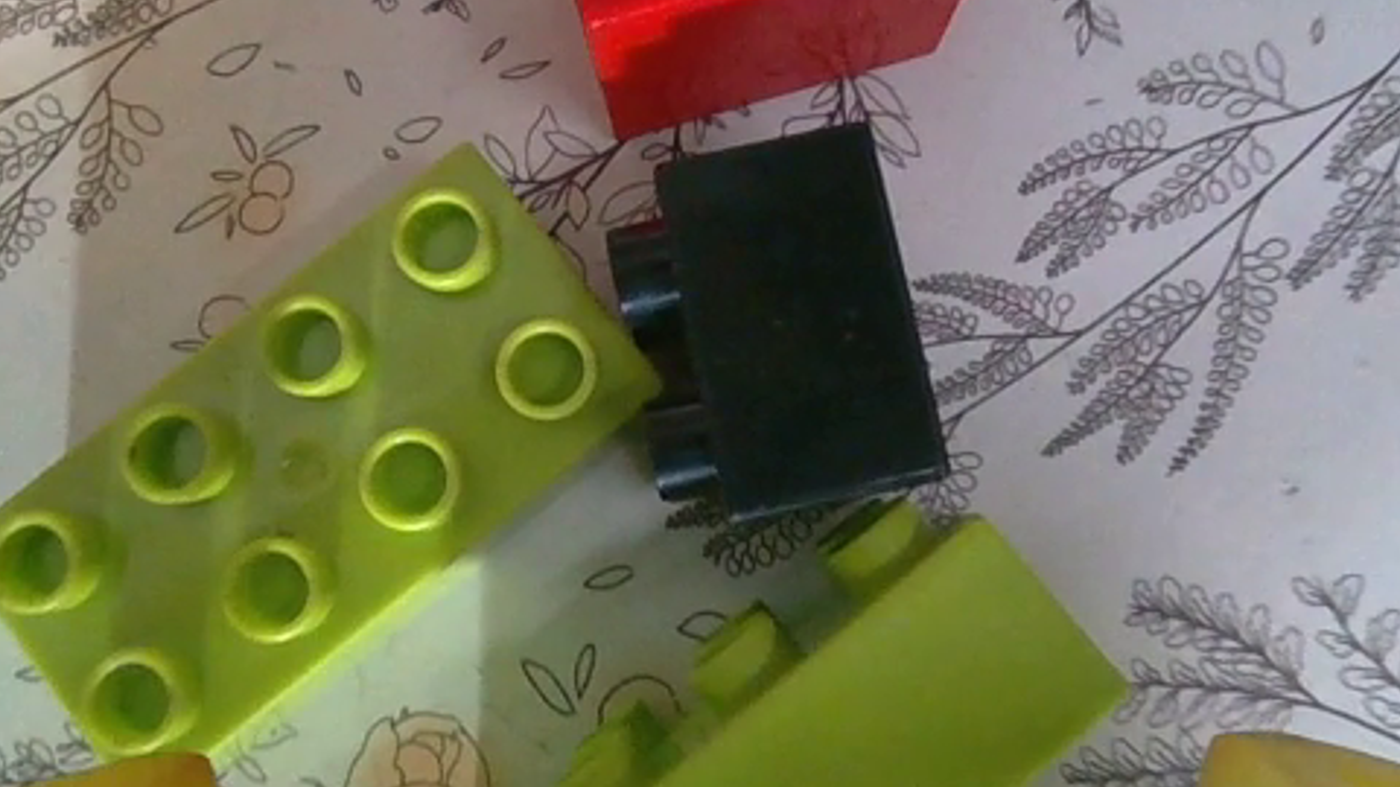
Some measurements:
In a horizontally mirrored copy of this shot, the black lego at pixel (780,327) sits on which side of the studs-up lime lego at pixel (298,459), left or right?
left
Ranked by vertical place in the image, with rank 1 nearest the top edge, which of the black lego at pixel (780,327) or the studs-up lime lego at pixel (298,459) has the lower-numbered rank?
the black lego
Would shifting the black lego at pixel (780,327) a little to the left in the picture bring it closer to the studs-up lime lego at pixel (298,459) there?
yes
